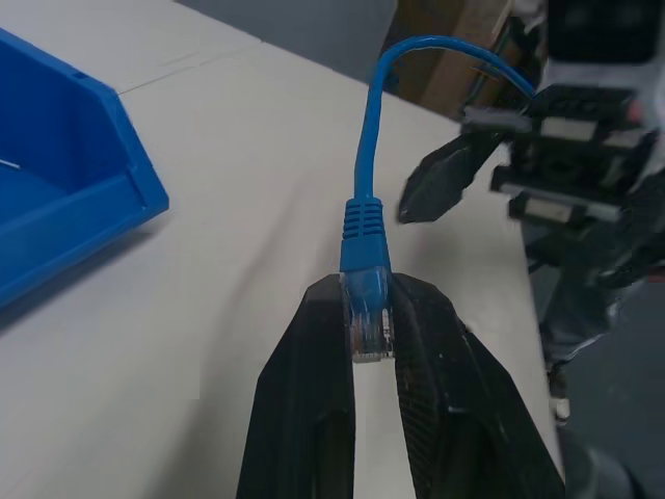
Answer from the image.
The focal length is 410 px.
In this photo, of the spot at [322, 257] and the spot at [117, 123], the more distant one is the spot at [322, 257].
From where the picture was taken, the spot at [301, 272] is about 266 millimeters away.
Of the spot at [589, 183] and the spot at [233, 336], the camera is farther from the spot at [233, 336].
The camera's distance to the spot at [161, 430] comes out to 170 millimeters.
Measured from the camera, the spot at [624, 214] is 164 millimeters away.
